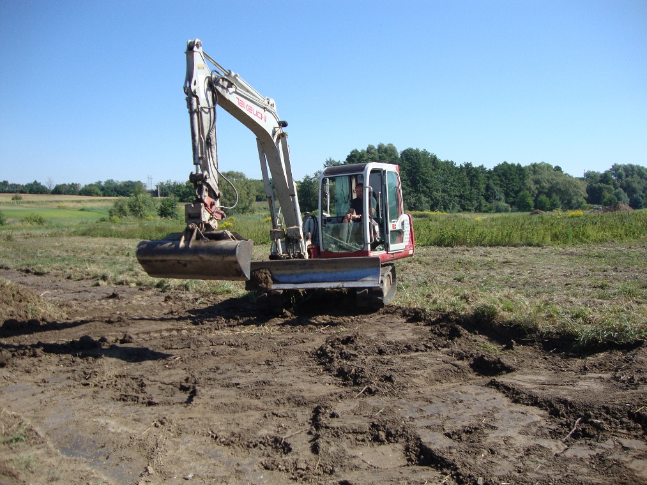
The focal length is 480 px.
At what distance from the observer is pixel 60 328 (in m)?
7.23

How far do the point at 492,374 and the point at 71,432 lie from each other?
13.1ft

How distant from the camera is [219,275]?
551 cm

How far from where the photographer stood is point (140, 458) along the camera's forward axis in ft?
11.5

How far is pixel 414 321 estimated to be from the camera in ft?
24.0

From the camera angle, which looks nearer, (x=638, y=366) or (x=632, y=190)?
(x=638, y=366)

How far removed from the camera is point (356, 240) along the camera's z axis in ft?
27.7

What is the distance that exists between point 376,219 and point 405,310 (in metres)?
1.76

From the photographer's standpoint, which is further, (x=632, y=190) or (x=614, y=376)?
(x=632, y=190)

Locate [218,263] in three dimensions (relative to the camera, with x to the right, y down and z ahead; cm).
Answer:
(-117, 23, 540)

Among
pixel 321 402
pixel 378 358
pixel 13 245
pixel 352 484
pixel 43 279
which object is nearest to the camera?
pixel 352 484

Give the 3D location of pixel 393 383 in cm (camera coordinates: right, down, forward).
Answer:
(69, 139, 479)

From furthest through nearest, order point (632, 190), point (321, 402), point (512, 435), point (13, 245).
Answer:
1. point (632, 190)
2. point (13, 245)
3. point (321, 402)
4. point (512, 435)

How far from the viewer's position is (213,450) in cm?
362

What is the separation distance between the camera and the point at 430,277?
11.2 metres

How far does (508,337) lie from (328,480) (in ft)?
12.8

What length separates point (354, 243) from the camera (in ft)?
27.8

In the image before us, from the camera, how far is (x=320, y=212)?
8773 mm

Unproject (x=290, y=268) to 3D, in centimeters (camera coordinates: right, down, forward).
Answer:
(-51, 40, 756)

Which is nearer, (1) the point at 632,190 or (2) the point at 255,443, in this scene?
(2) the point at 255,443

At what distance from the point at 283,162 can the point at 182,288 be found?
14.0 ft

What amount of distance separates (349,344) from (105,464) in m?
3.29

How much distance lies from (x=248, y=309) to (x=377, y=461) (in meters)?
5.61
